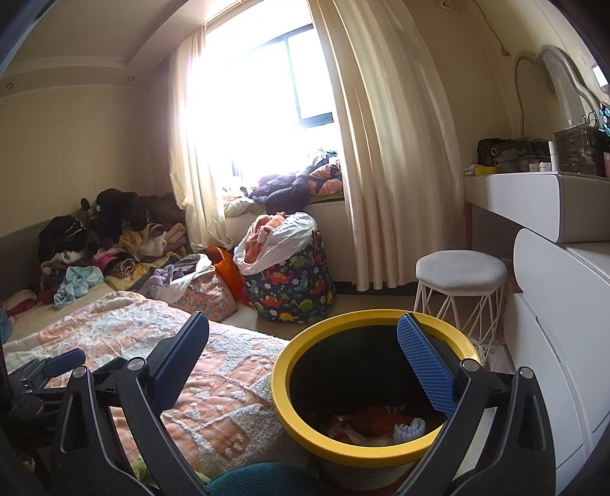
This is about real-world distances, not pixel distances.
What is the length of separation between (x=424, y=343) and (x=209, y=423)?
0.914 ft

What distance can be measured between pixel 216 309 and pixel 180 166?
132.2cm

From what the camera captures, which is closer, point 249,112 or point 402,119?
point 402,119

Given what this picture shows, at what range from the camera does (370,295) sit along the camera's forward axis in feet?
4.86

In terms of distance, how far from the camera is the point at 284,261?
1.19m

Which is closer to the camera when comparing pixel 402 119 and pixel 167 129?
pixel 402 119

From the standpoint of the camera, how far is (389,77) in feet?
3.25

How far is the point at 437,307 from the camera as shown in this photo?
1.15 meters

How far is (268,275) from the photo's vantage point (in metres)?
1.23

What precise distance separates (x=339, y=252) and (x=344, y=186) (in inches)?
17.27

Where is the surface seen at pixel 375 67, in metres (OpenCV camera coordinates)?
(0.417, -1.057, 1.001)

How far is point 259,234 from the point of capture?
1251mm

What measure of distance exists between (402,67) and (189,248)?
2.04m

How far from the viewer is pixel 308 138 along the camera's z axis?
2.14 meters

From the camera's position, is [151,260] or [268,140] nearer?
[151,260]

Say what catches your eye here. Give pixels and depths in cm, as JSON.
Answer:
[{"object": "white stool", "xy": [461, 275], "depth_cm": 60.9}]

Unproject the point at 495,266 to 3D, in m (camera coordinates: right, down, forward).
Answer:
(0.643, 0.055, 0.587)

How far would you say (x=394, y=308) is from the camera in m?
1.28
